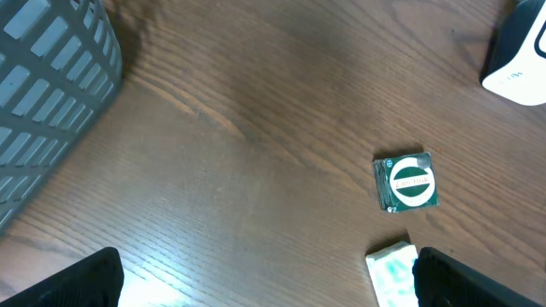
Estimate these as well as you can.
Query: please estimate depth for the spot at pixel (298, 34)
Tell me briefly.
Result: Roughly 378 millimeters.
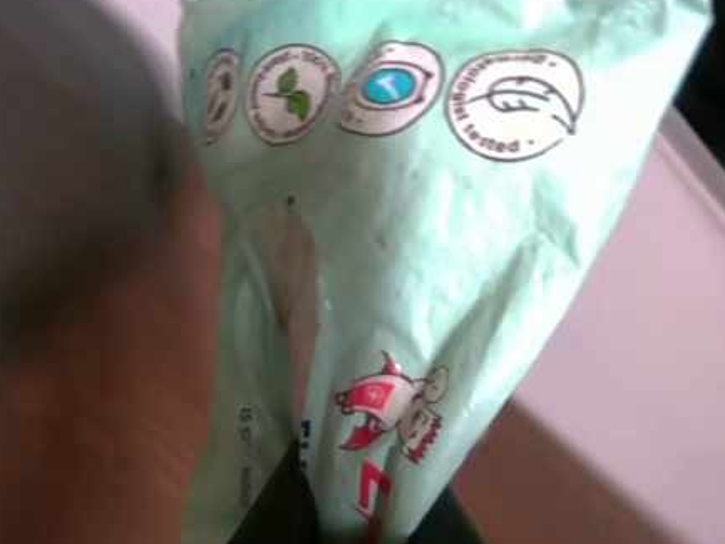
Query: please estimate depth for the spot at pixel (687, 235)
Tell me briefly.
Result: Roughly 568 millimeters.
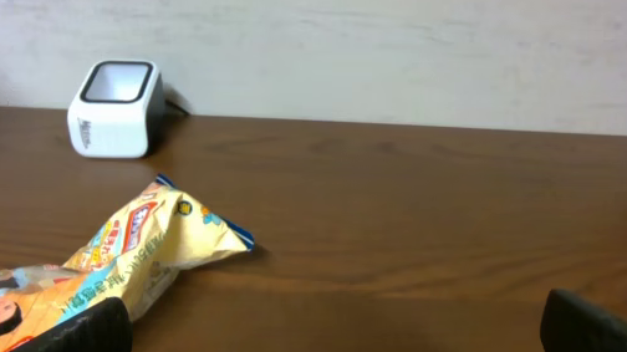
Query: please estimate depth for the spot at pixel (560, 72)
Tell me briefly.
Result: Roughly 560 millimeters.
